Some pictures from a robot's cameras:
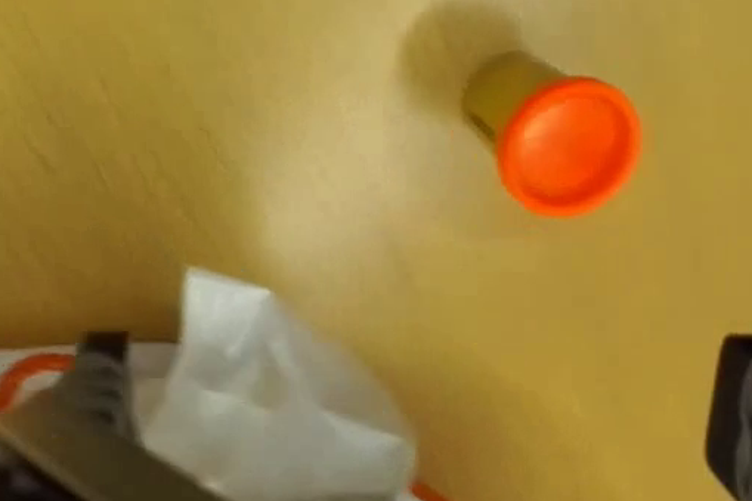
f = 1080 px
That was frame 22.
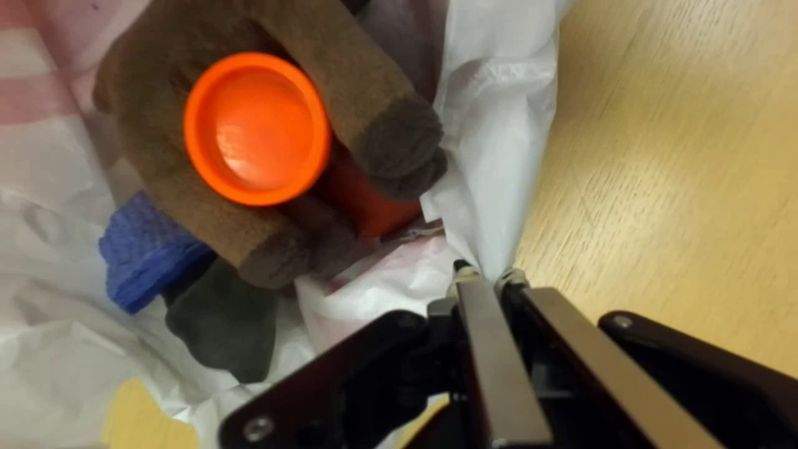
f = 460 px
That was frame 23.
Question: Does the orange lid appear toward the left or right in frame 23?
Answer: left

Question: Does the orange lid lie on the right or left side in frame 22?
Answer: right

